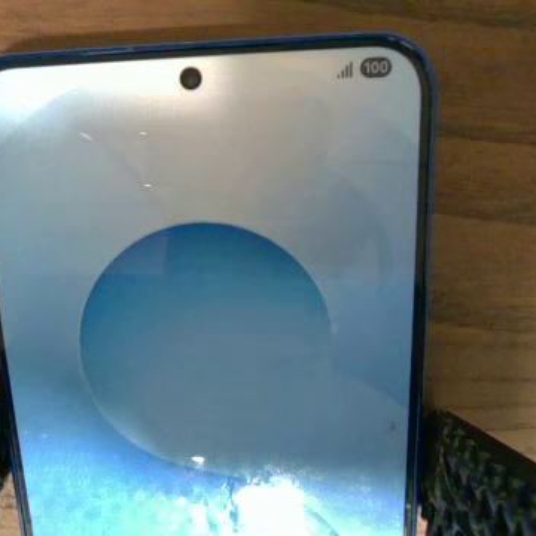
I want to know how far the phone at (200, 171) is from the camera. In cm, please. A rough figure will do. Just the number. 8
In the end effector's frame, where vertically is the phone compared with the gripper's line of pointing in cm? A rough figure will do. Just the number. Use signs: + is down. -5
